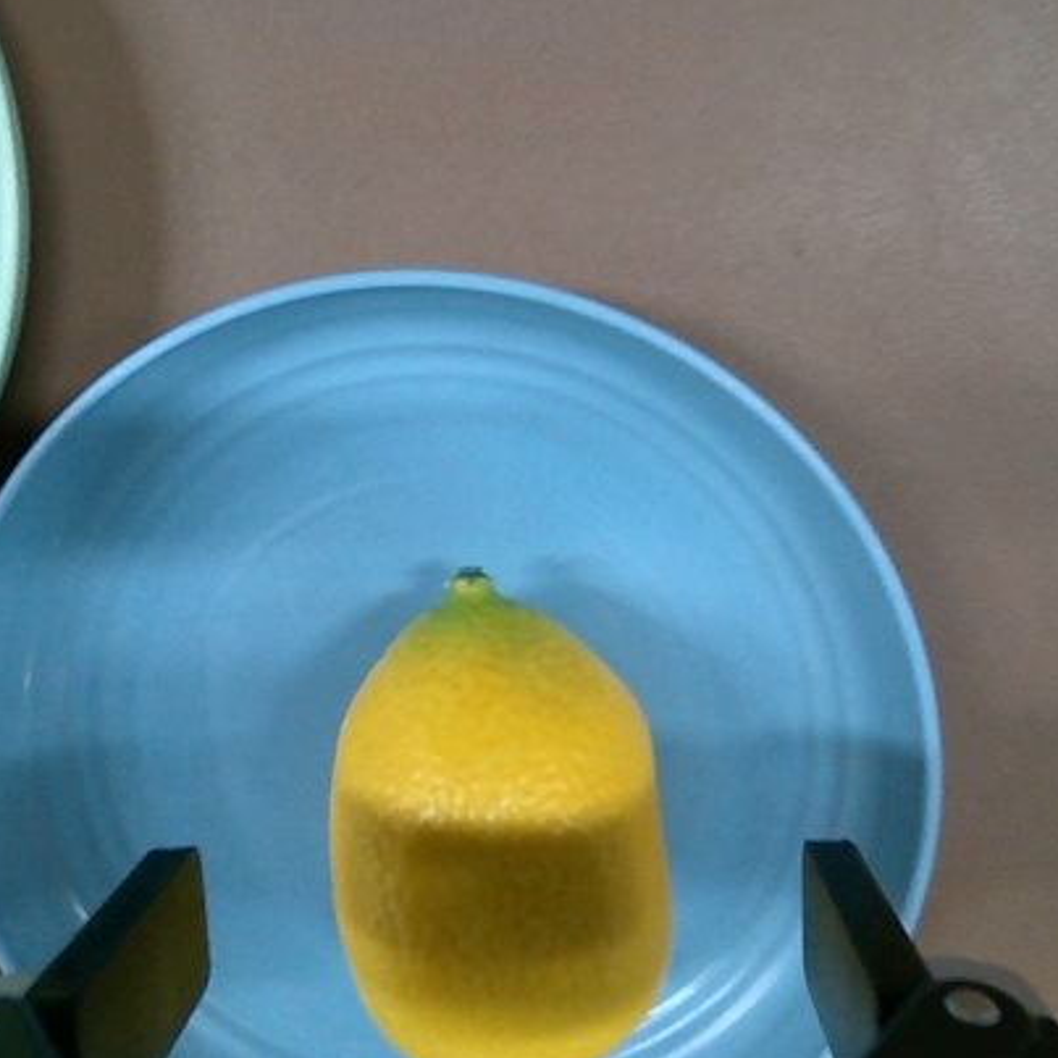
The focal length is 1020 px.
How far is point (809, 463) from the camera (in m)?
0.182
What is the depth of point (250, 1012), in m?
0.220
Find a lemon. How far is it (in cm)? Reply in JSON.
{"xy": [497, 841], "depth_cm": 15.8}
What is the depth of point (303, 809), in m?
0.216
